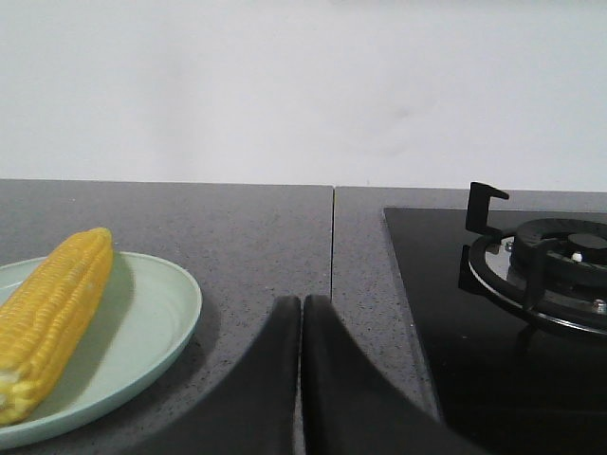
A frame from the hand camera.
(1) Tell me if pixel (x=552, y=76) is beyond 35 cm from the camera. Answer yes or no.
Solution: Yes.
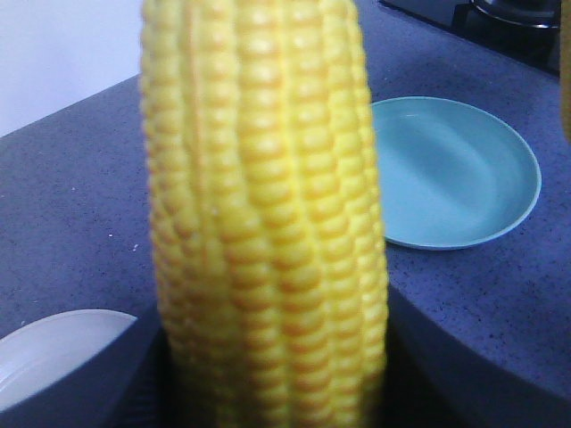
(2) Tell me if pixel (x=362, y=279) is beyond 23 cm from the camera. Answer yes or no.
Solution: No.
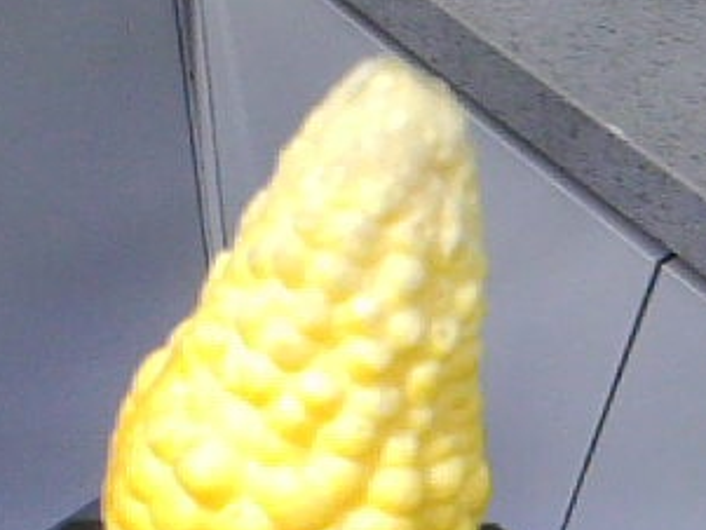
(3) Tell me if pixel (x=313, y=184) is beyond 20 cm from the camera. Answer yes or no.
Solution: No.
